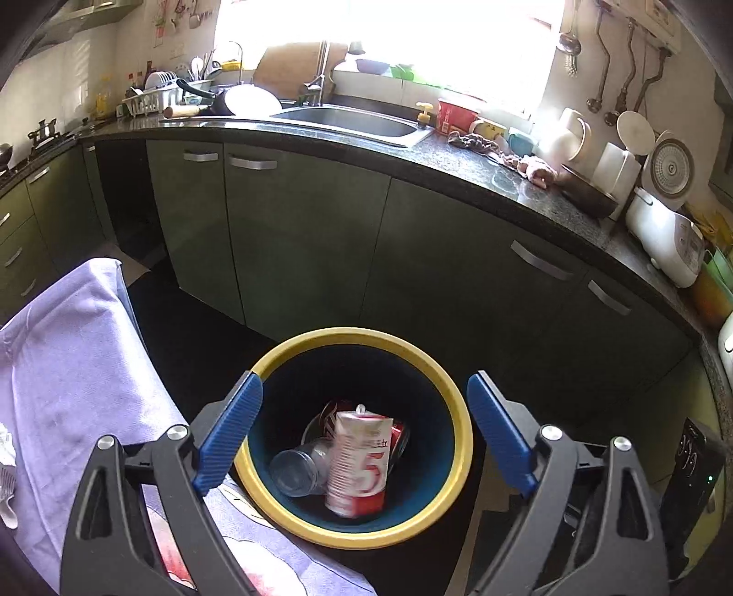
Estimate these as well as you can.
Question: Depth reading at the spot at pixel (448, 109)?
Answer: roughly 0.693 metres

Question: Depth reading at the spot at pixel (519, 373)?
Answer: roughly 0.642 metres

Question: Depth reading at the spot at pixel (582, 347)?
Answer: roughly 0.510 metres

Question: Depth reading at the spot at pixel (248, 122)?
Answer: roughly 0.529 metres

